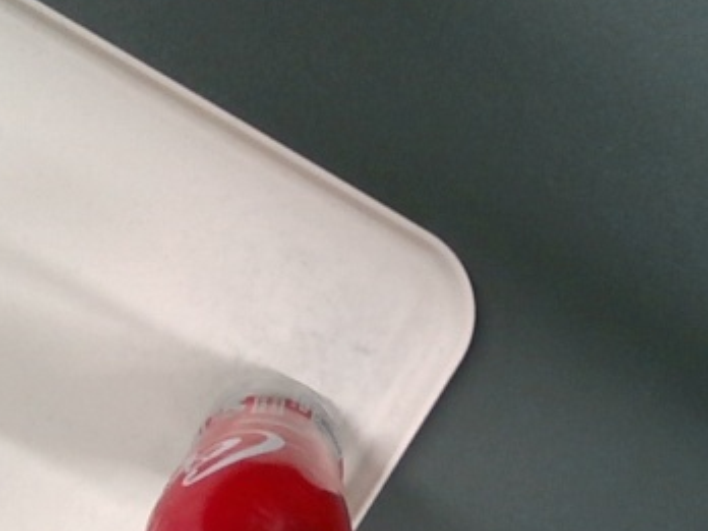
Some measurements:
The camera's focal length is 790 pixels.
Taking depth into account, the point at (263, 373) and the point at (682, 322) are 16.5 centimeters apart.
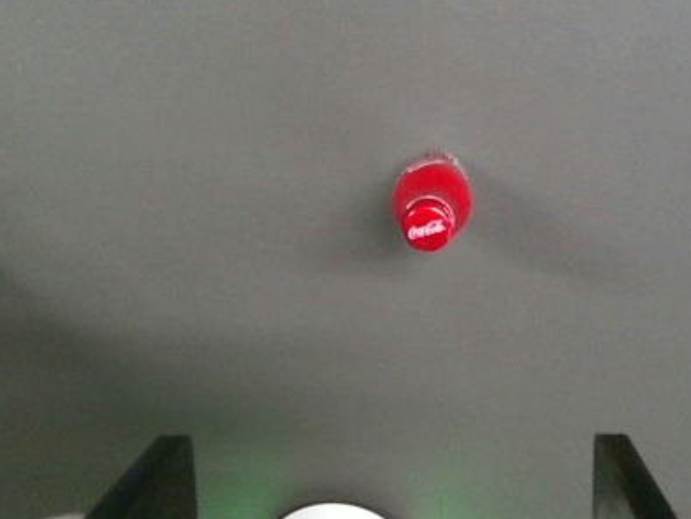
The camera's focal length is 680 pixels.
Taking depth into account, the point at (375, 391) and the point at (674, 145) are 32.4 centimeters apart.
